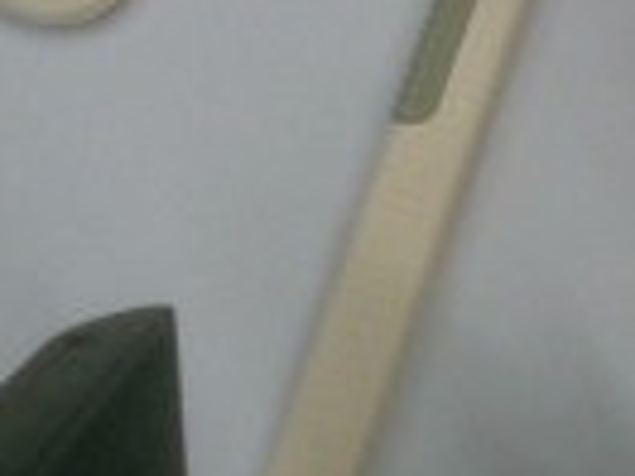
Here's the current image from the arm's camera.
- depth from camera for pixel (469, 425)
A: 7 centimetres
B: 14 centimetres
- B
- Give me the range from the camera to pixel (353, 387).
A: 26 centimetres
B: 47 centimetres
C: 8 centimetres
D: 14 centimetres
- D
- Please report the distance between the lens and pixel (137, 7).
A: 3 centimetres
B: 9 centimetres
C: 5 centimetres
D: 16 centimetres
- D
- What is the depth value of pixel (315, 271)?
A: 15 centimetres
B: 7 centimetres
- A
